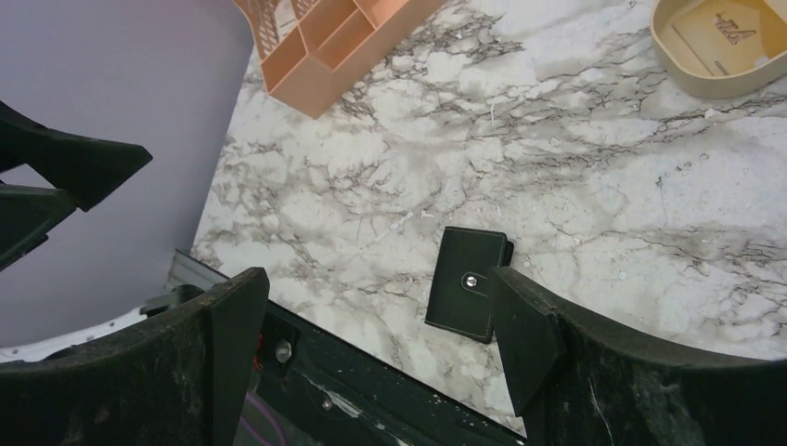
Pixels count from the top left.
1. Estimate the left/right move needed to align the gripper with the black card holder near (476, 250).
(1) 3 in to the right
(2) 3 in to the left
(1)
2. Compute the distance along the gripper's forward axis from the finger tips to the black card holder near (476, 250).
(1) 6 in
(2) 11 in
(1)
